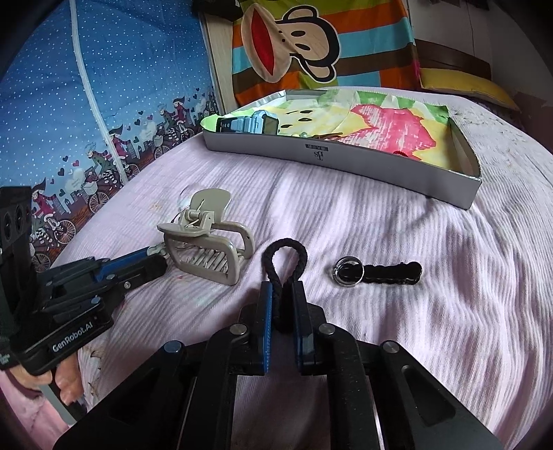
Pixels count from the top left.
Query: Where in the image can you see a pink ribbed bedspread? Answer in JSON.
Result: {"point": [397, 225]}
